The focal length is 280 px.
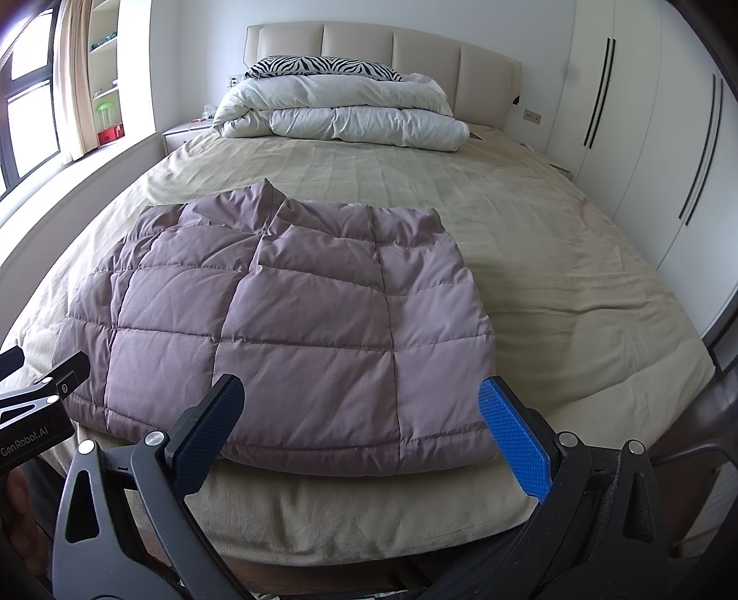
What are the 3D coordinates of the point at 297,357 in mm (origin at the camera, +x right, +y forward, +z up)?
(-45, 196, -43)

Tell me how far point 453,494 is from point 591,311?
40.2 centimetres

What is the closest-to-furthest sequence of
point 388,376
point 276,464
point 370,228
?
point 276,464
point 388,376
point 370,228

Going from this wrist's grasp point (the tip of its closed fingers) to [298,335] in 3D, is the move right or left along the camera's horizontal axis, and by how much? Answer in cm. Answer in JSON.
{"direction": "left", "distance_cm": 4.8}

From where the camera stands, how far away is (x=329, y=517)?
7.09 inches

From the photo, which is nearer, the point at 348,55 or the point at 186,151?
the point at 186,151

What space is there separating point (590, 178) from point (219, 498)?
233.1cm

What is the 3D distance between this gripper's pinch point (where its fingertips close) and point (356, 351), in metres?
0.084

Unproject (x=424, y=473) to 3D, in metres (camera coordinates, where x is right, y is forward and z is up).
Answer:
(0.056, 0.213, -0.156)

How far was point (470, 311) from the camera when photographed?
24.7cm

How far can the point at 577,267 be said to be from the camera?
476 millimetres

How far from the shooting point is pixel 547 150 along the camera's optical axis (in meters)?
1.816

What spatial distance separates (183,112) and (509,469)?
2.547 metres

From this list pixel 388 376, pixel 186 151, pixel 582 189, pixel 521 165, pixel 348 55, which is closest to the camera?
pixel 388 376

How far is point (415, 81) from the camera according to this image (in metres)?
0.836

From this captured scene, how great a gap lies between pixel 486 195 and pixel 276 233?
1.963 feet

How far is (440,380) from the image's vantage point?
20.7 cm

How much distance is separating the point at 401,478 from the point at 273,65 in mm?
1177

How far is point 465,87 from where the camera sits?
1394 millimetres

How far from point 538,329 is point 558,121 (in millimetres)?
2349

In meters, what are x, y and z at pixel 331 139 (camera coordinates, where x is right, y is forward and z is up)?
(-0.106, 0.895, 0.556)

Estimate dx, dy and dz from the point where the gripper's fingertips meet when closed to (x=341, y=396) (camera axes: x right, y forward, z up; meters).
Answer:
(-0.015, 0.060, -0.032)

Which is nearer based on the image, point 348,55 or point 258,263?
point 258,263

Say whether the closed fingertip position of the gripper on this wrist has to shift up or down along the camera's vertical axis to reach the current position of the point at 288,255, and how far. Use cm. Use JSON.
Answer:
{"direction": "up", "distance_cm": 7.3}

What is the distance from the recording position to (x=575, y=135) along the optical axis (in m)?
1.416

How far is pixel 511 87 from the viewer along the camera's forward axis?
1402 mm

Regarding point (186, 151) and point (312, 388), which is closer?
point (312, 388)
